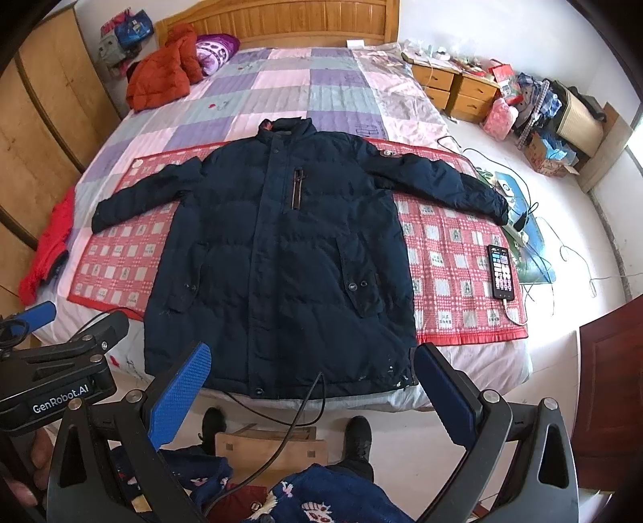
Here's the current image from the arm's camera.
> What's the distance from my viewpoint to the point at (259,186)? Round it. Write numbers in words.
sixty-nine centimetres
> Figure out the depth difference between the point at (394,85) and the closer point at (154,141)
Round it. Write numbers in words.
seventeen centimetres
> Compute the norm of the vector from the point at (394,85) to the point at (405,199). Round it. Write numbers in words.
ninety-eight centimetres
> If you measured from the camera, would the point at (400,136) or the point at (269,88) be closer?
the point at (400,136)
> What is the distance between the camera and the point at (133,129)? Round it. Write numbers in words.
one hundred two centimetres
> Please report the distance between the lens and the point at (405,199). Round it. Write numbers in words.
sixty-eight centimetres
> Based on this photo, what's the distance between the point at (259,186) and the point at (400,136)? Round it. Write numbers in words.
sixty centimetres
